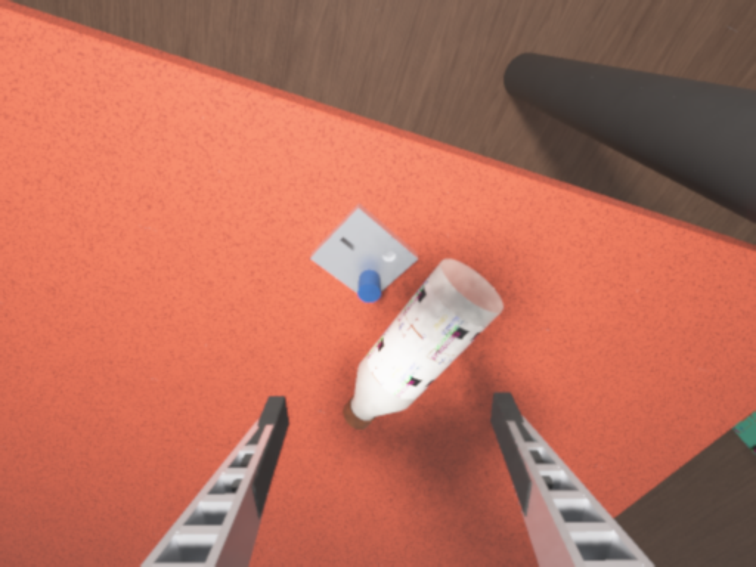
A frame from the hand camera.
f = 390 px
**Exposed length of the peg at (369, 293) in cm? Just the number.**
2.0

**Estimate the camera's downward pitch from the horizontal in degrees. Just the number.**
56

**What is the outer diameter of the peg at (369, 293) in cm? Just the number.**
1.8

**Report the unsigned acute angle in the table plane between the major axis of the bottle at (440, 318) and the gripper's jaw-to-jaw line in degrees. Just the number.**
57

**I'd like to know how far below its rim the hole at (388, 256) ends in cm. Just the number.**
0.6

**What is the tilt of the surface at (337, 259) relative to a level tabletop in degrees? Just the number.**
0

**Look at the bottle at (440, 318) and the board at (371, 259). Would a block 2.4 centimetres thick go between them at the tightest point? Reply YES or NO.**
NO

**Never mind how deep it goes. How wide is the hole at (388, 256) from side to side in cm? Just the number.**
1.0

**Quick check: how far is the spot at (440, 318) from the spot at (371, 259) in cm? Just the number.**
7.0

